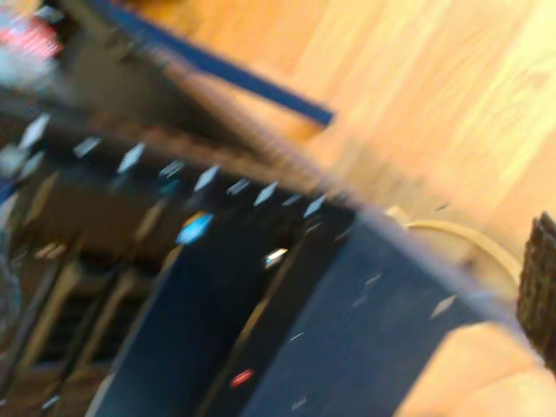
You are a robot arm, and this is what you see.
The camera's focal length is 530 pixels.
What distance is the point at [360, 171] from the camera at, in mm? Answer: Approx. 424 mm.
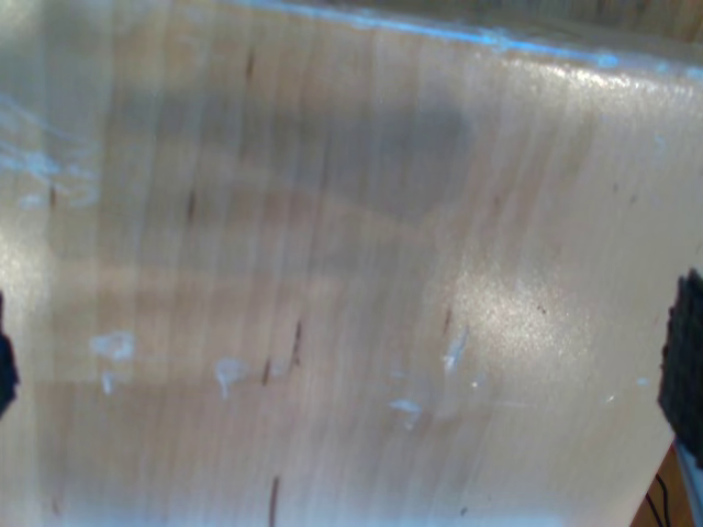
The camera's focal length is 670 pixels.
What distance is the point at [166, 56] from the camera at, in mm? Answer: Approx. 93 mm.
